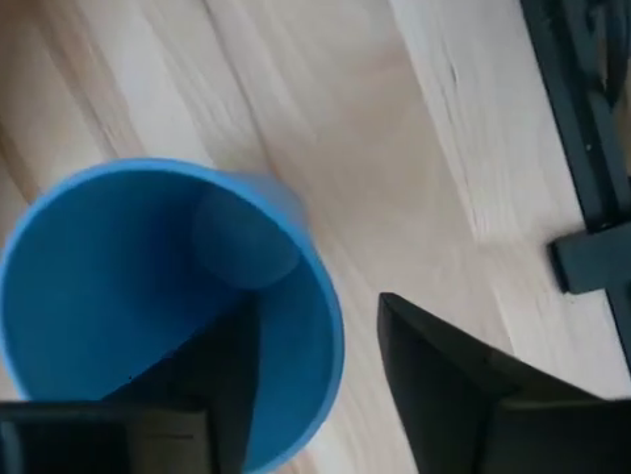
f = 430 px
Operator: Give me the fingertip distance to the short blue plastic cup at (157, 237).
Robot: 0.083 meters
